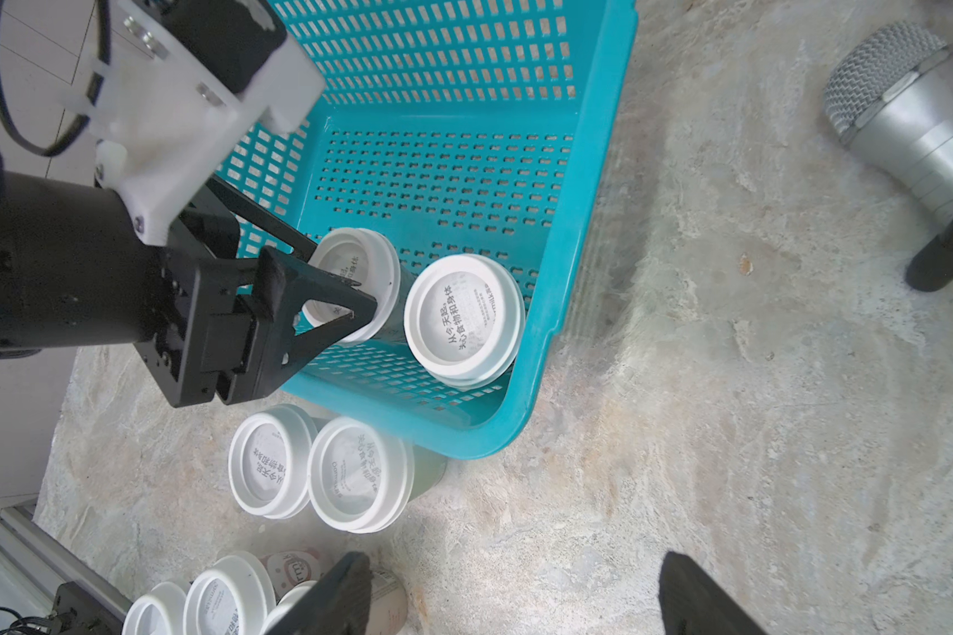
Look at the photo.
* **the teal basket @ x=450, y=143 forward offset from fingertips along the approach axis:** 0.303 m
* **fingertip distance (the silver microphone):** 0.260 m
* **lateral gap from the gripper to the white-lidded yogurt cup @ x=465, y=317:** Left: 0.031 m
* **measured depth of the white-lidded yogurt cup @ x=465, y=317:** 0.219 m
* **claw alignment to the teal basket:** Left: 0.059 m; up: 0.094 m
